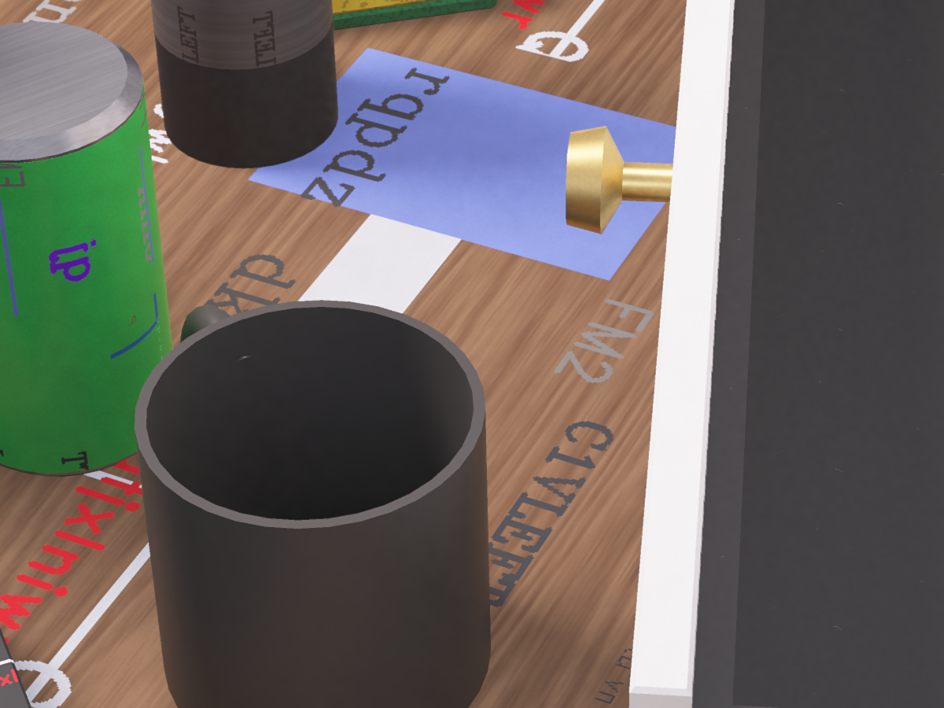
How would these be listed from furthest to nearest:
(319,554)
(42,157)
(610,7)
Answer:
(610,7) → (42,157) → (319,554)

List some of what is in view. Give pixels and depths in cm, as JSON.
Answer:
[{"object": "mug", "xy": [311, 453], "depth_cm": 82.7}]

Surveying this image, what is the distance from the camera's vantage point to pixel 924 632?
0.681m

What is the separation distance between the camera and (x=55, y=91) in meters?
0.815

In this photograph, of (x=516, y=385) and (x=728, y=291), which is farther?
(x=516, y=385)

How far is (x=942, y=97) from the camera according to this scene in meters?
0.847

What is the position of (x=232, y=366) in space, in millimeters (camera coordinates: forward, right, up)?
(798, -65, -4)

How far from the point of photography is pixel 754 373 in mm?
754

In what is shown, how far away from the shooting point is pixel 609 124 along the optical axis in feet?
3.309

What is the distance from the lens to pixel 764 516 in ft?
2.337

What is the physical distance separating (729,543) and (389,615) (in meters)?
0.153

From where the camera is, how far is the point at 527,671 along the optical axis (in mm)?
809

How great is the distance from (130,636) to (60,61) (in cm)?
16.2

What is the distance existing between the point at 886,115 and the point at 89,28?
341mm

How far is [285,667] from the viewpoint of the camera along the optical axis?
0.758m

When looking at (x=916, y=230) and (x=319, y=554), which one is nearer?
(x=319, y=554)

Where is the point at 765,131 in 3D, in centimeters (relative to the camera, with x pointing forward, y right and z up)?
(83.6, 8.3, 6.3)

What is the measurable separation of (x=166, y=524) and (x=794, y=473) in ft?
0.523
